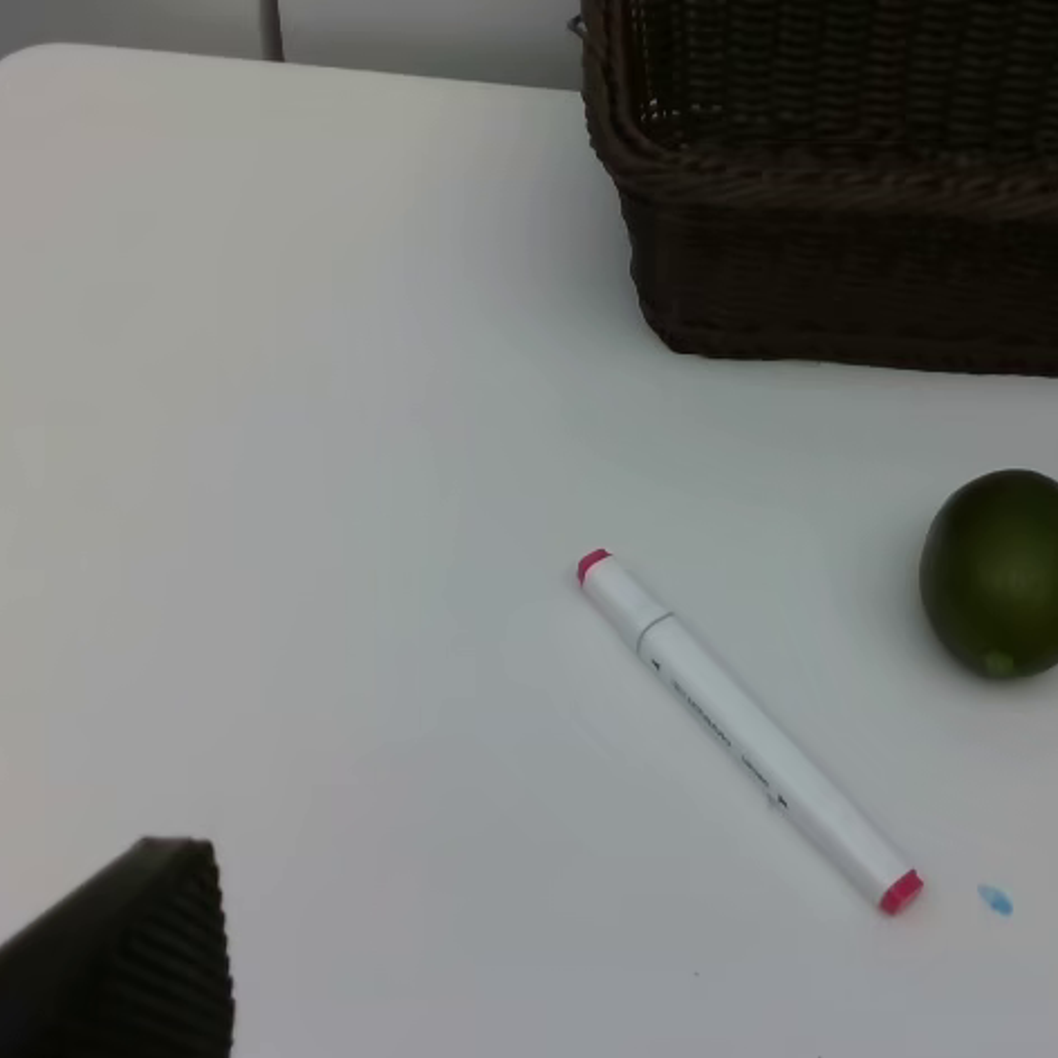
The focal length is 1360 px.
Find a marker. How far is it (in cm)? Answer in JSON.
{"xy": [794, 785], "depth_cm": 43.1}
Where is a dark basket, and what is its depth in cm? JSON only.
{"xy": [980, 184], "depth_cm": 46.6}
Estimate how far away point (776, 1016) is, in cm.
39.8
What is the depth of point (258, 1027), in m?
0.377
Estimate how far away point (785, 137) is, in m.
0.664
